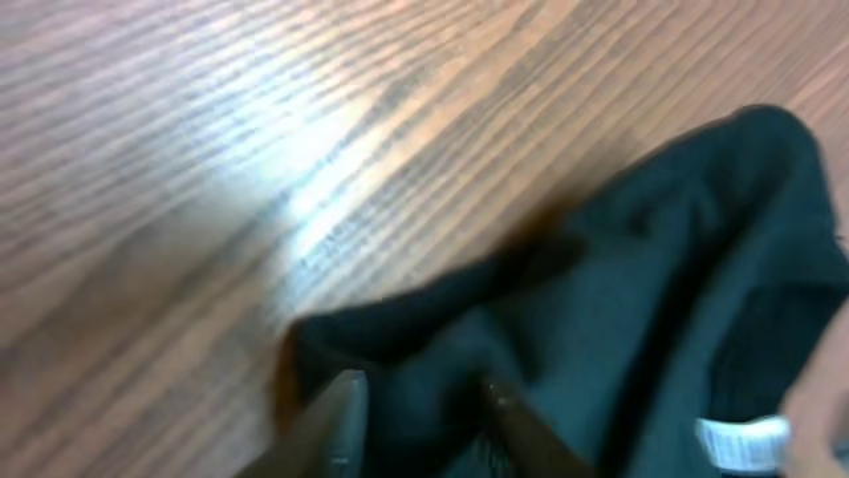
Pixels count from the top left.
In a left-right flipped copy of this image, is the gripper to the right or left of the white label at pixel (744, 445)?
right

Using clock directions with 12 straight ahead, is the black fabric at pixel (650, 319) nearer 9 o'clock or 3 o'clock for someone behind the camera facing the same way?
3 o'clock

